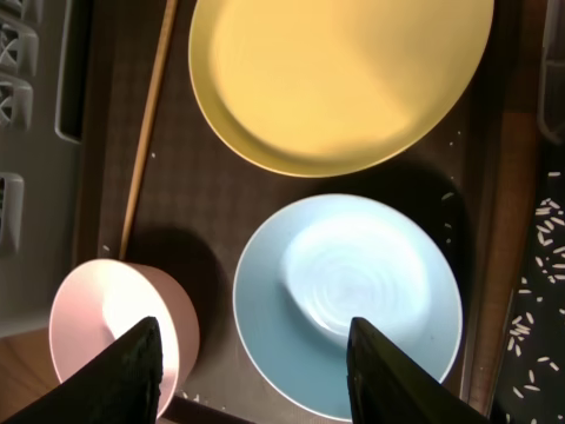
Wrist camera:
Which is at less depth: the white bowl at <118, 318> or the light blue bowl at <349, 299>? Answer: the light blue bowl
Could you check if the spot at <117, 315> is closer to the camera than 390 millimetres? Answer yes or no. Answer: yes
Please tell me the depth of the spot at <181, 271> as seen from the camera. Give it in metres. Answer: 0.289 metres
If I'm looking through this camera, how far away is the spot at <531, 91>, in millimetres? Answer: 216 millimetres
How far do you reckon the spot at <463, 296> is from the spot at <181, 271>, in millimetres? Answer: 191 millimetres
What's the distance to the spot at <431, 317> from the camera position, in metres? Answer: 0.218 metres
